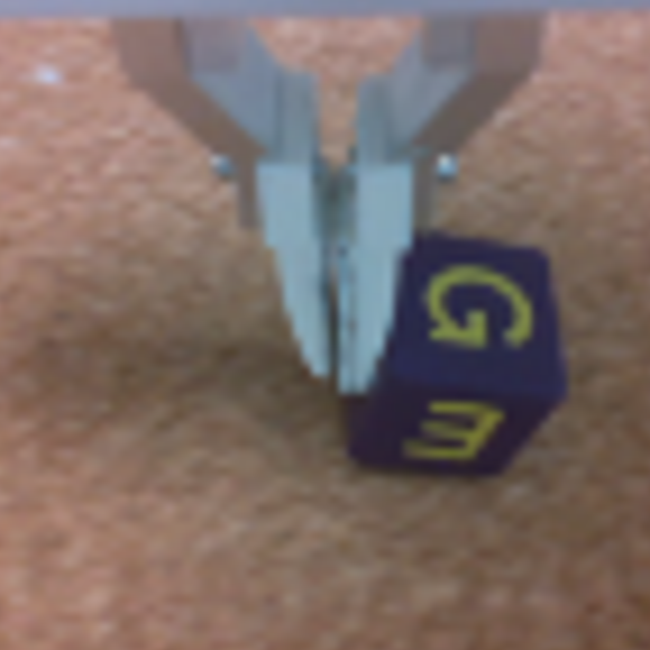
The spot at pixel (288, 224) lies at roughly 21.3 cm from the camera.
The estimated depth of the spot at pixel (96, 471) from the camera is 19.4 cm.
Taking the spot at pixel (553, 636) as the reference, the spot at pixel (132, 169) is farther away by 5.8 cm.
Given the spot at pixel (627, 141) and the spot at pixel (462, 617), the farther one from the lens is the spot at pixel (627, 141).
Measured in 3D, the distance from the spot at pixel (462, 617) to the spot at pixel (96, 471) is 7.7 cm.
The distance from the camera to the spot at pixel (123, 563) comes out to 18.4 cm.
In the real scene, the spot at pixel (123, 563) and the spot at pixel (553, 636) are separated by 8.2 cm, point to point.
